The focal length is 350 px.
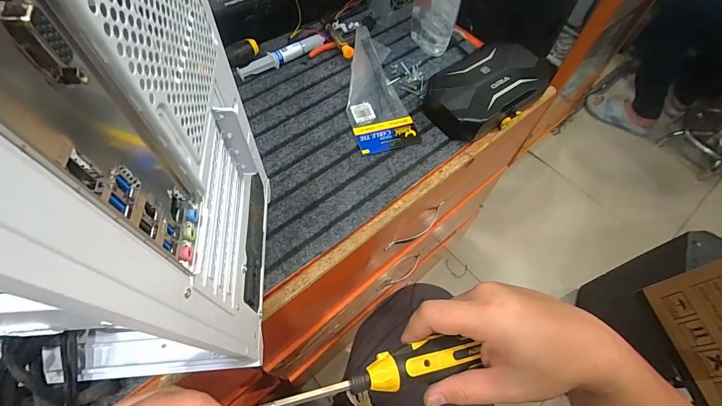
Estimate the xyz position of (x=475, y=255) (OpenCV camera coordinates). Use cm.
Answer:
(40.7, 18.7, 123.6)

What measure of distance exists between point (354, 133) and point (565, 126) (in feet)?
4.901

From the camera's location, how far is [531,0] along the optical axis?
0.596m

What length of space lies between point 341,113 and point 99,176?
43.7cm

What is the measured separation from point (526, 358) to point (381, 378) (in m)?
0.107

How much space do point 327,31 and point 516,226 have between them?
125.0cm

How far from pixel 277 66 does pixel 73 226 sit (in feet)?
1.686

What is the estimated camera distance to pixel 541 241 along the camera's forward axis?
4.880ft

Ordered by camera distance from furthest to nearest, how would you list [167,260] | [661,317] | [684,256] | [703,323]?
[684,256] > [661,317] > [703,323] > [167,260]

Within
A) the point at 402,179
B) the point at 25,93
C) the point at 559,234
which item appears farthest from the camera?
the point at 559,234

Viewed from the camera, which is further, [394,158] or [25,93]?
[394,158]

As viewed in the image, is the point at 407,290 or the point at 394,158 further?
the point at 407,290

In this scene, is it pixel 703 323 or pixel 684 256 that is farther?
pixel 684 256

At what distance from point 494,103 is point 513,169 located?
43.44 inches

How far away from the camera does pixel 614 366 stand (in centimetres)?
25.4

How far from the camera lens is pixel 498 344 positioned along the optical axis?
25.0 cm

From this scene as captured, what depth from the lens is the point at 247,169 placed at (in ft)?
0.960

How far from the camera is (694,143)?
1420 mm

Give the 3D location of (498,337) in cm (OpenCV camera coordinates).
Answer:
(9.9, 9.7, 24.9)

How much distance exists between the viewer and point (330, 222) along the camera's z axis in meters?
0.432

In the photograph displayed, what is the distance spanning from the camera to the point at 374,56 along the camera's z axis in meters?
0.571

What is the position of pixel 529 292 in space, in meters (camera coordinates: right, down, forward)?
(0.136, 0.072, 0.280)

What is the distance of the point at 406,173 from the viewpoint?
473mm
